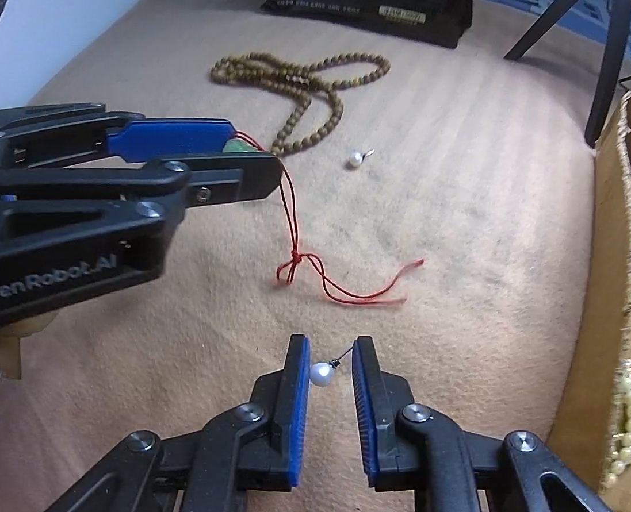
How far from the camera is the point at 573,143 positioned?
0.208m

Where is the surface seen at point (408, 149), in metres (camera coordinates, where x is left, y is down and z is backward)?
(-0.060, -0.069, -0.217)

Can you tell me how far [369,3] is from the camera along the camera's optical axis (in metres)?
0.277

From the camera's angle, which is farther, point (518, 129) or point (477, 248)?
point (518, 129)

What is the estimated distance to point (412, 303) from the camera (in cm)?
17.0

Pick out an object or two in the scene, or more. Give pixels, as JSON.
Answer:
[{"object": "pearl earring", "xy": [321, 373]}]

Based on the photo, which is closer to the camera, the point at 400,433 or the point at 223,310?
the point at 400,433

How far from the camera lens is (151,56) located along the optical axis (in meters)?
0.329

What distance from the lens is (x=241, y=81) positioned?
275 mm

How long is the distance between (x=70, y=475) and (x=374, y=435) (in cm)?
19.8

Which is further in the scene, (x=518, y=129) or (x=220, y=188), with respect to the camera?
(x=518, y=129)

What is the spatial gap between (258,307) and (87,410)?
0.409 ft

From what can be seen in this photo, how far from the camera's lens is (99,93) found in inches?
12.21

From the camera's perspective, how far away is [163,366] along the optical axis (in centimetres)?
16.9

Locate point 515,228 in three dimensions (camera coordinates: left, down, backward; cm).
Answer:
(-11.6, -1.6, -18.1)

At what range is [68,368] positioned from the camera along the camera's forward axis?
0.573ft

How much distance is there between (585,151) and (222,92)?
29.9 cm

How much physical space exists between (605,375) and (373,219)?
0.469ft
